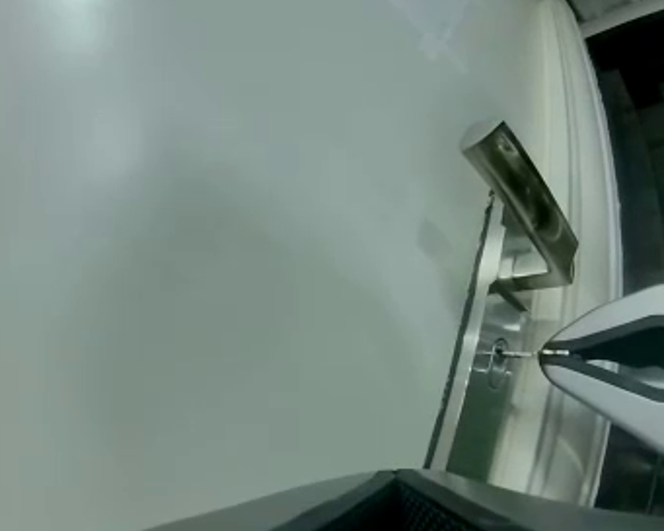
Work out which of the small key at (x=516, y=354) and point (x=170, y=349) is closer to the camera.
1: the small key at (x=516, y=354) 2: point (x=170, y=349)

2

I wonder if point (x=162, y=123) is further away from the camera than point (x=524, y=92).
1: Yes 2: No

2

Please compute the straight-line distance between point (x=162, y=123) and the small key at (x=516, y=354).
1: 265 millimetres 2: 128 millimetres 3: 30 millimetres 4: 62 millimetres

1

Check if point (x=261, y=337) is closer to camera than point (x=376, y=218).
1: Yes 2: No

1

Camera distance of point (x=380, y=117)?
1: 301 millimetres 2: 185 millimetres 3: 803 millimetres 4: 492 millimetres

2

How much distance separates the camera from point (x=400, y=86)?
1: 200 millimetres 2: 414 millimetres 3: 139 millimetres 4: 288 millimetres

1

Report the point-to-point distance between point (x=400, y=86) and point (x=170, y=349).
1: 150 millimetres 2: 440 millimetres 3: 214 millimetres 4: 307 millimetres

3

